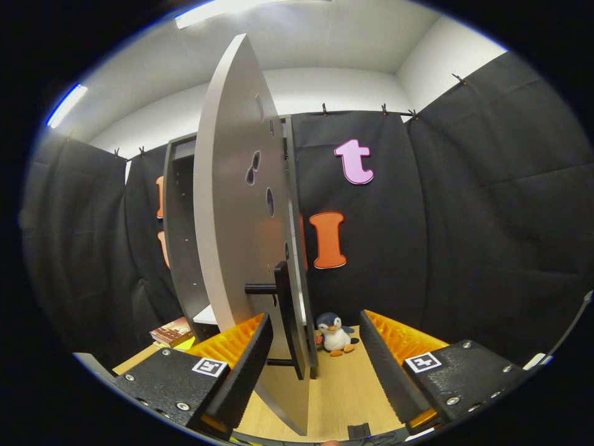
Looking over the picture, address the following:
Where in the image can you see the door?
[235, 248]

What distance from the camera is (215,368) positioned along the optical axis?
63 mm

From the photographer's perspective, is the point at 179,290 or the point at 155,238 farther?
the point at 155,238

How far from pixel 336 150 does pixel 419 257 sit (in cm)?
77.1

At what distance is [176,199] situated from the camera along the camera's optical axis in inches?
20.92

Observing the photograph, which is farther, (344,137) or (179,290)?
(344,137)

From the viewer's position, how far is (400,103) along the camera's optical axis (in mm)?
1280

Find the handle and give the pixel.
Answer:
(286, 313)

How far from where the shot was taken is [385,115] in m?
0.965

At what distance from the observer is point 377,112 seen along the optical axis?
97.4 cm

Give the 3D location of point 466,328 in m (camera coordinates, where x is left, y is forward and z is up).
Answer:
(-0.780, 0.562, -0.564)

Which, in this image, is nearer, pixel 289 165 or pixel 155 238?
pixel 289 165

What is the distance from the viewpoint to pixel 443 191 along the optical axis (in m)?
0.799

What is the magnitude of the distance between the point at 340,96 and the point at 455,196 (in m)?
1.211

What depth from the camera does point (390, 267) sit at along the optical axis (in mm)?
913

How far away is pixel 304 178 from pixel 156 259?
1018mm

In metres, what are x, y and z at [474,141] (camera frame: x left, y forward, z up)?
(-0.761, 0.557, 0.431)

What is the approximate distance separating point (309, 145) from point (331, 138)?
0.423ft

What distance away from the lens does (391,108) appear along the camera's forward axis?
0.989m
